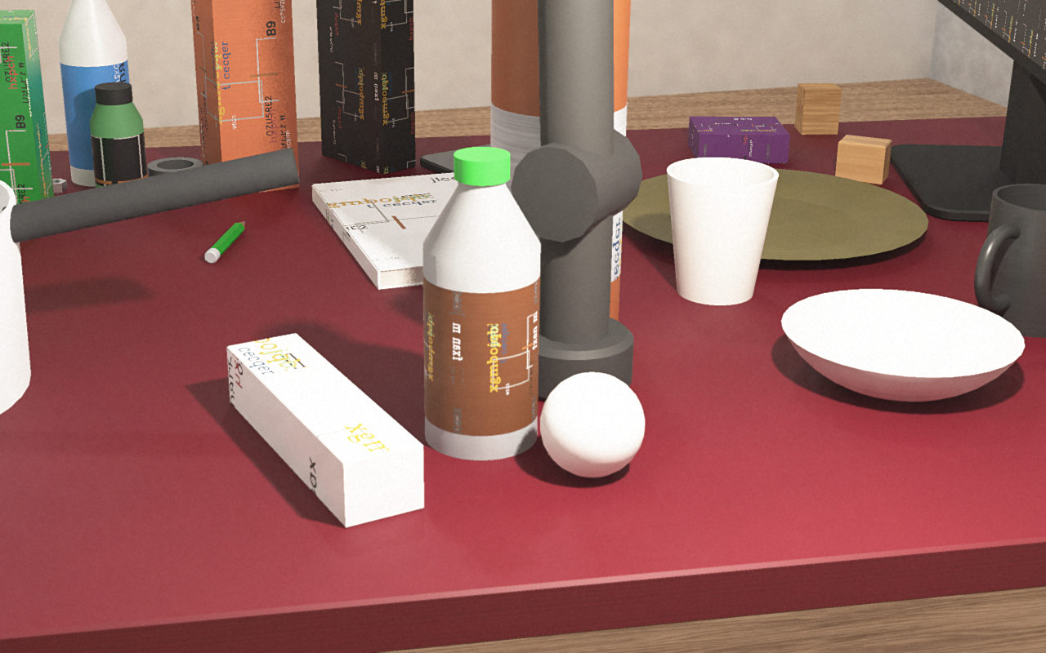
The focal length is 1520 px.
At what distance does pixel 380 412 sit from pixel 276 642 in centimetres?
15.2

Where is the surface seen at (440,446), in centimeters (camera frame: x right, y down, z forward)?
(-4.6, 6.8, 85.1)

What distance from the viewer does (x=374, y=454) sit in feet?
2.51

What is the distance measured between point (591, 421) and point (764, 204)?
318mm

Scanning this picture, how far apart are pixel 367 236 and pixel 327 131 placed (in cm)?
28.8

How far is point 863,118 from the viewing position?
472.7cm

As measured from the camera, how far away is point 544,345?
2.986 ft

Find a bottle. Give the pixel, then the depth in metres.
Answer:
[117,135], 1.262 metres

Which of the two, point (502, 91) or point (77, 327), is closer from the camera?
point (502, 91)

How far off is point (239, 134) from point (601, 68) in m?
0.52

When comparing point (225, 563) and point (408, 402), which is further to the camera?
point (408, 402)

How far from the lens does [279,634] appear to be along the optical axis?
0.70 m

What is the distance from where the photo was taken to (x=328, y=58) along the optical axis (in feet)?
4.57

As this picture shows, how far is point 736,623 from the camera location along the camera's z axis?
2.05 m

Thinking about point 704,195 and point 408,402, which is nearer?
point 408,402

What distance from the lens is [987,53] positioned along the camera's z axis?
496.2cm

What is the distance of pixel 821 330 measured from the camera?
0.99m

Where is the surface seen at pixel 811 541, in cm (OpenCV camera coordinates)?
(14.5, 10.9, 76.5)
